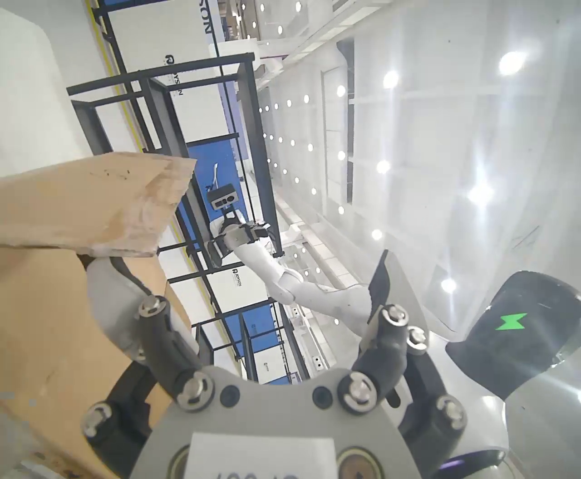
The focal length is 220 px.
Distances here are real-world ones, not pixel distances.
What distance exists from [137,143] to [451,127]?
16.318 feet

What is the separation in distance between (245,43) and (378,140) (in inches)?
131.86

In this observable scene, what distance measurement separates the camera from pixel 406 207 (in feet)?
15.79

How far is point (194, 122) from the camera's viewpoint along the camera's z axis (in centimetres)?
252.6

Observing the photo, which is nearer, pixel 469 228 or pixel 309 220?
pixel 469 228

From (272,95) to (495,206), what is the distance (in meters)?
6.22

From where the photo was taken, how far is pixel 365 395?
0.180ft

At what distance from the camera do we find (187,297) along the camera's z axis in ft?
8.96

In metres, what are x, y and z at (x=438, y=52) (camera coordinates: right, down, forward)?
(2.715, -3.222, 3.359)

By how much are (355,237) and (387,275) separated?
6414 mm

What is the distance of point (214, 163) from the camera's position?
9.141 feet

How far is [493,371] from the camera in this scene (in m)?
0.38

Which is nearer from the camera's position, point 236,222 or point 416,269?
point 236,222

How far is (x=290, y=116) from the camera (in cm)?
638.8

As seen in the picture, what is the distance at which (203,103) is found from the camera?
96.64 inches

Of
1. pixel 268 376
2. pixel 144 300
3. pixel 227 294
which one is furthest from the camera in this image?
pixel 268 376

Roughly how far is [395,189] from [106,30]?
537.6 centimetres

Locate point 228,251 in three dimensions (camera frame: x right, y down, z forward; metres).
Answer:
(-0.114, 0.018, 0.502)

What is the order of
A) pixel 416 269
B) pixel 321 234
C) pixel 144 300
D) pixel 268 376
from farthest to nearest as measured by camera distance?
pixel 321 234 → pixel 416 269 → pixel 268 376 → pixel 144 300

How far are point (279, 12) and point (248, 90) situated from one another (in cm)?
562.3

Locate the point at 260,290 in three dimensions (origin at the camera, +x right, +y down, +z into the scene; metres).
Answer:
(-0.313, 0.843, 3.928)

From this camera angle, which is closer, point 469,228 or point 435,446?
point 435,446

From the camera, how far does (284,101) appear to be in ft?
20.63
